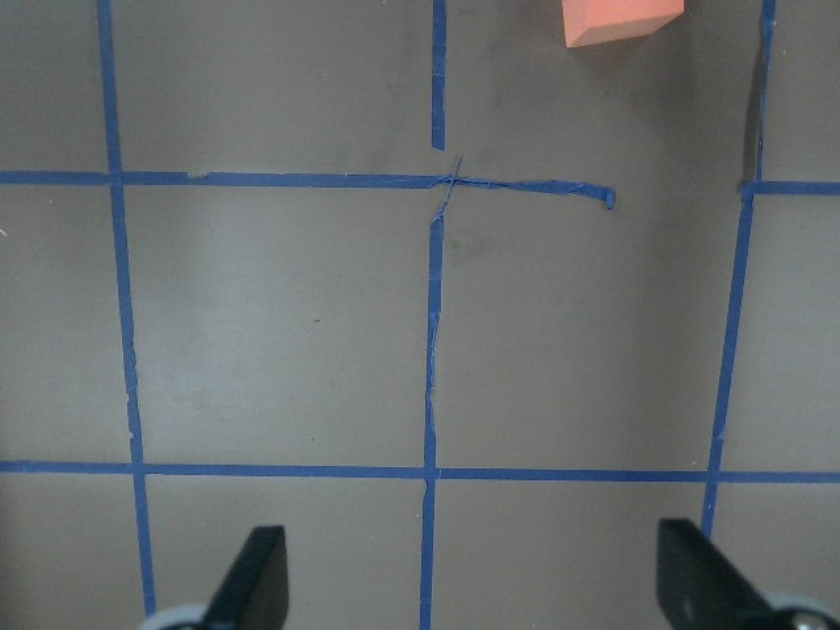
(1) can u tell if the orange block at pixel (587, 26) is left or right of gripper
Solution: Right
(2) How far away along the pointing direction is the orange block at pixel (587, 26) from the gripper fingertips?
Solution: 26.0 centimeters
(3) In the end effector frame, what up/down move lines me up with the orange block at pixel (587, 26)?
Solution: Up by 21.7 centimeters
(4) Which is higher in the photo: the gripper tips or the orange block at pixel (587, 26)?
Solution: The orange block at pixel (587, 26)
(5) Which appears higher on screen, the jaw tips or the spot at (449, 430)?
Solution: The spot at (449, 430)
